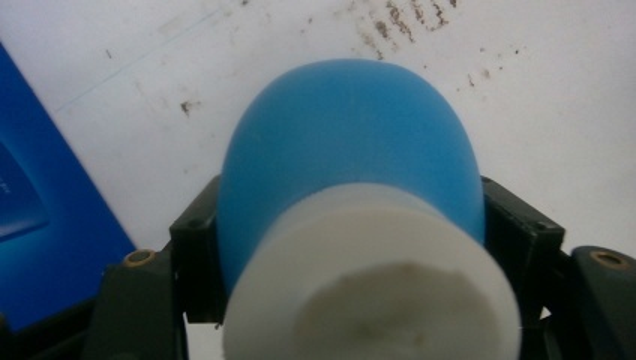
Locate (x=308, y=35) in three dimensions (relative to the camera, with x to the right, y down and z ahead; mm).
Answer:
(-6, -90, 202)

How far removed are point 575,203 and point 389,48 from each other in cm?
16.8

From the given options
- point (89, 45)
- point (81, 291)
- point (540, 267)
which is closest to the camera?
point (540, 267)

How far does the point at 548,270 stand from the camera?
7.5 centimetres

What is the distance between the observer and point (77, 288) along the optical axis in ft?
0.598

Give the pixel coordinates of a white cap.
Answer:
[353,203]

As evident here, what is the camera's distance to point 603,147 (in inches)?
8.49

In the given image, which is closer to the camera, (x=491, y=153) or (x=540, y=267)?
(x=540, y=267)

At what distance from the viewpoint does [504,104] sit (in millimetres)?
210

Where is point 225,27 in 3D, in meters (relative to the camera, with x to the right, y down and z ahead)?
(-0.058, -0.095, 0.202)

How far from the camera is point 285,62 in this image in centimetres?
20.6

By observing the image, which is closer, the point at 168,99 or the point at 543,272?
the point at 543,272

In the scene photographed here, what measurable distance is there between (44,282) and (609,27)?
355mm

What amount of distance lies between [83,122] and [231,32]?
11.7 centimetres

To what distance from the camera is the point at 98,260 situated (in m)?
0.201

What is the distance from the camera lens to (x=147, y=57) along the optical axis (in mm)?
206

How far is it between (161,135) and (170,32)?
0.066 m

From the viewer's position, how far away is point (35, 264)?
16.6 centimetres
